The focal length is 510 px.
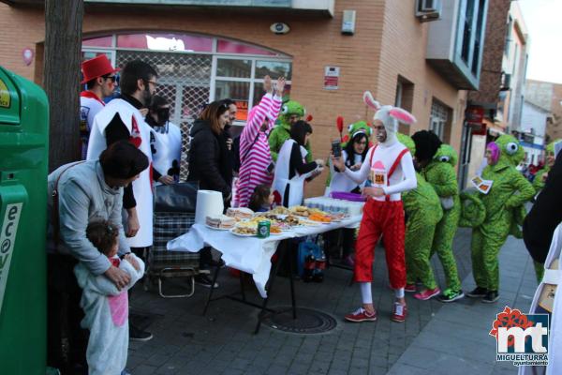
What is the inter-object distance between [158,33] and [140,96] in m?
6.55

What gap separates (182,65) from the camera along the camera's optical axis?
400 inches

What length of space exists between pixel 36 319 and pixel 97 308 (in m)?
0.32

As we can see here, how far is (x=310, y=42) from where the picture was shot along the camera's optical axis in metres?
9.23

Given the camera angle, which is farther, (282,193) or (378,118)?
(282,193)

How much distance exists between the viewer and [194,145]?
17.4 feet

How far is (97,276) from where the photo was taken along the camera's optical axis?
2.92 metres

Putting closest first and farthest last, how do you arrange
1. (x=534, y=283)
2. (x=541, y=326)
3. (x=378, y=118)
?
(x=541, y=326) < (x=378, y=118) < (x=534, y=283)

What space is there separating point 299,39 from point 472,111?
45.3ft

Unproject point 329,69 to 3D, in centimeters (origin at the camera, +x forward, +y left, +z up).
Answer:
(916, -87, 213)

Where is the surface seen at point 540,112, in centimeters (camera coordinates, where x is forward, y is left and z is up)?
(5609, -2885, 837)

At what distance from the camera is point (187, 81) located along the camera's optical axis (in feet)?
33.4

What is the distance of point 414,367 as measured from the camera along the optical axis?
158 inches

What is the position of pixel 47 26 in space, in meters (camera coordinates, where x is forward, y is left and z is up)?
(3.71, 1.72, 1.18)

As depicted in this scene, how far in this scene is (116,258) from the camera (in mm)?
3098

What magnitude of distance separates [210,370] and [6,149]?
2215 mm

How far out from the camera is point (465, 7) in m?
14.0

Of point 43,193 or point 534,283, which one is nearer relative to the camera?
point 43,193

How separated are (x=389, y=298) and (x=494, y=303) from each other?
127 cm

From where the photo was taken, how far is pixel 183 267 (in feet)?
17.4

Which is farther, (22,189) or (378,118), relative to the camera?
(378,118)

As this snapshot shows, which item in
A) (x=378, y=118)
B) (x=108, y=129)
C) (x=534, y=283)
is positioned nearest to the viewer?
(x=108, y=129)

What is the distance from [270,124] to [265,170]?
57cm
